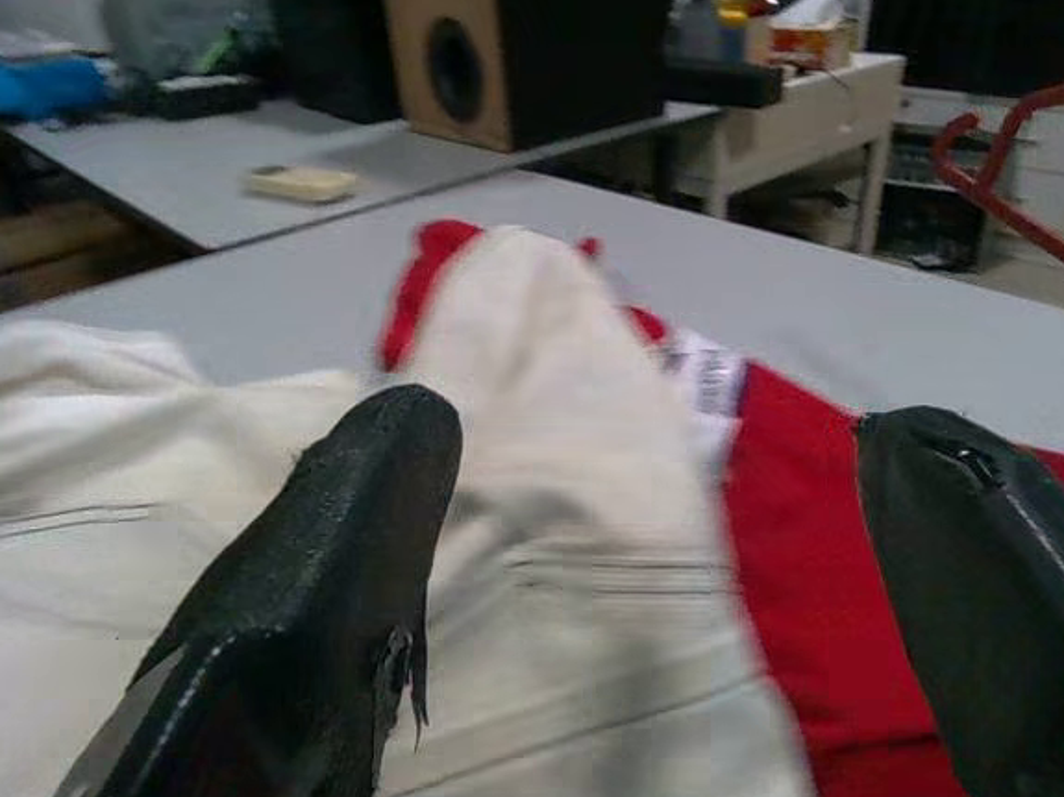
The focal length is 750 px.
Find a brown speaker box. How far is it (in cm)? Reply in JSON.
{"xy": [528, 32], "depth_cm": 81.6}
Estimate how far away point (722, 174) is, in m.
1.115
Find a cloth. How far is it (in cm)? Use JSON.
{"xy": [137, 465], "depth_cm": 26.0}
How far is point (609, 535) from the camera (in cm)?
20.3
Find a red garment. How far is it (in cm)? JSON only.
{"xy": [783, 503], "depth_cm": 26.7}
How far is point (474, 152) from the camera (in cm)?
88.0
